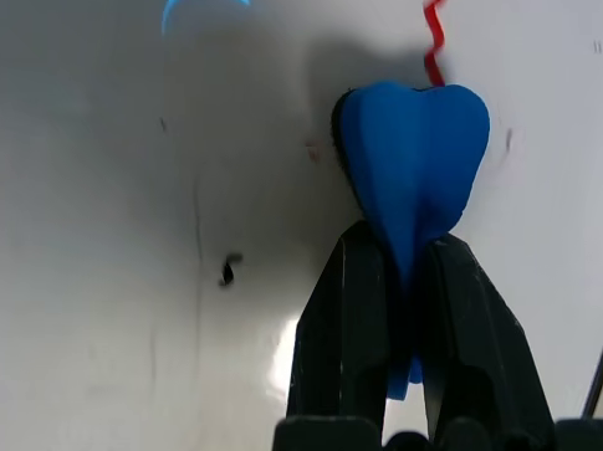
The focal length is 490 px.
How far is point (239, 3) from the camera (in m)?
0.108
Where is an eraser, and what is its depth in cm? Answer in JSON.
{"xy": [415, 157], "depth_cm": 10.9}
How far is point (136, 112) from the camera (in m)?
0.107
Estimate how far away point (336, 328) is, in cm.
8.4
